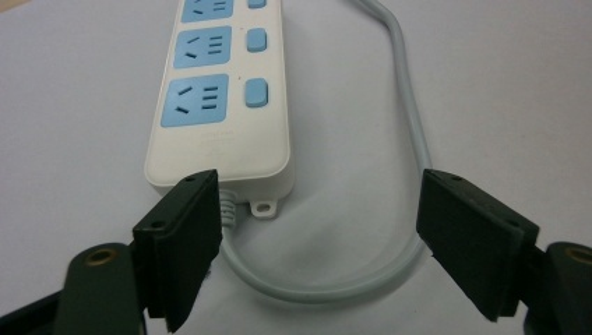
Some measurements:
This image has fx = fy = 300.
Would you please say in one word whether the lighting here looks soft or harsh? Soft
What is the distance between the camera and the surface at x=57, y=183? 17.8 cm
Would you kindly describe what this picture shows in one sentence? A white power strip with light blue sockets and switches lies on a pale surface with its grey cable looping around, while two black gripper fingers reach in from the lower corners.
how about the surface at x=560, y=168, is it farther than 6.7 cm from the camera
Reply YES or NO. YES
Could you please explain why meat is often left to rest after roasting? Resting helps the meat hold on to its juices when it is cut.
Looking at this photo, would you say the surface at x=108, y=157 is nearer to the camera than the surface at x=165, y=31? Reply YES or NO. YES
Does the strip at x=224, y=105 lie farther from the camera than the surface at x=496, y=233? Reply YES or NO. YES
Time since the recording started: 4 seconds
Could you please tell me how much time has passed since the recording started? 4 seconds
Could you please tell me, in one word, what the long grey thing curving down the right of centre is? Cable
